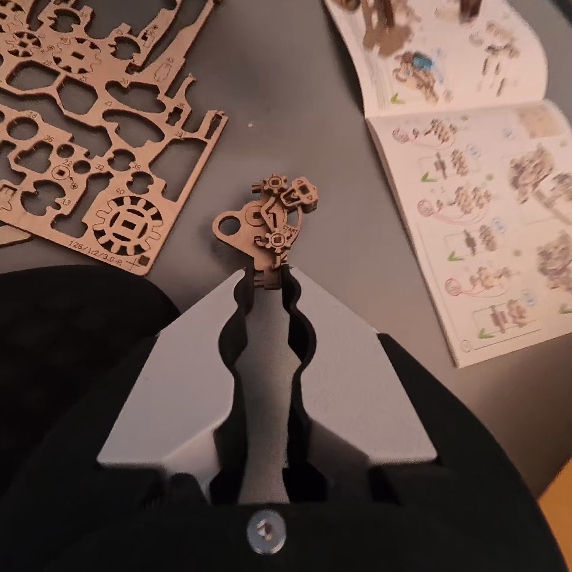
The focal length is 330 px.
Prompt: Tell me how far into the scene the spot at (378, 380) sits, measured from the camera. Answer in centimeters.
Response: 8.0 centimeters

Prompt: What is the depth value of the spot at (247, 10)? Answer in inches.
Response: 8.3 inches

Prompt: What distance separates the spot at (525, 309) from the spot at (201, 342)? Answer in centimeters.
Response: 19.0 centimeters

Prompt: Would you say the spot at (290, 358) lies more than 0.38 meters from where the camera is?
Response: no

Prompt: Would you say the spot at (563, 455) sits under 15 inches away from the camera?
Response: yes

